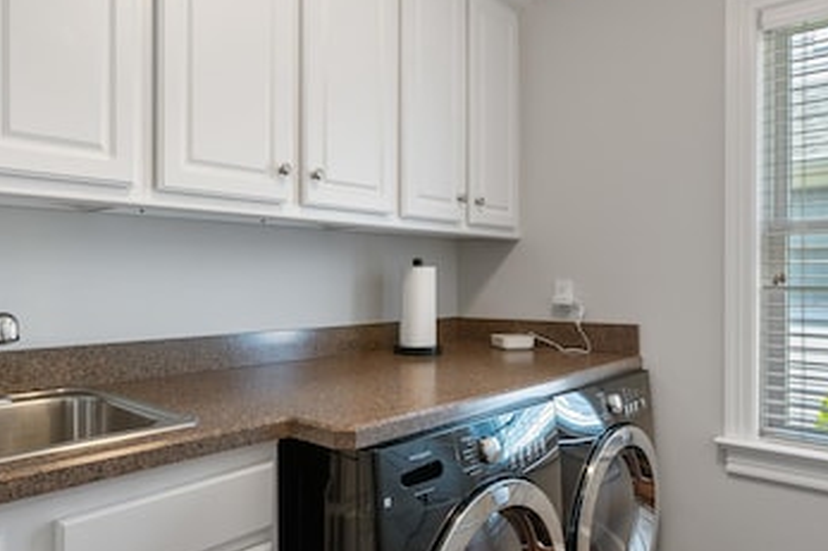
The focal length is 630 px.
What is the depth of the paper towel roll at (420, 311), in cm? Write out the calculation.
Edges: (417, 257), (417, 354)
Actual size ≈ 33.9 cm
Apparent size = 354 - 257 = 97 px
Distance from the camera = focal length * actual size / apparent size = 630 * 33.9 / 97 = 220.2 cm
